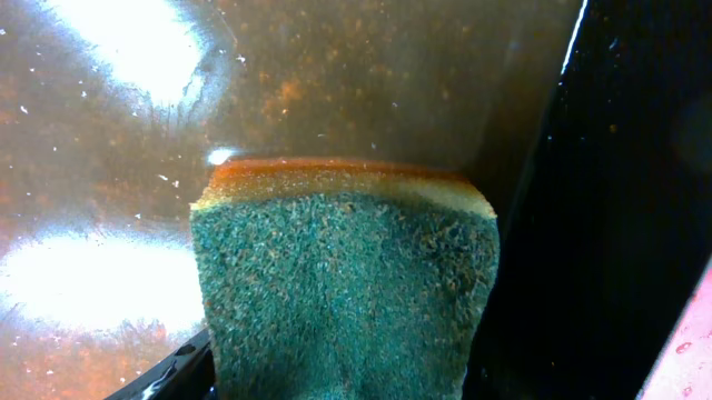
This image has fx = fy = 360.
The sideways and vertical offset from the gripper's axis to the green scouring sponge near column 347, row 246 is 1 millimetre to the left and 34 millimetres up.
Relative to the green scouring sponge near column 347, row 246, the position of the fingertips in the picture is lower.
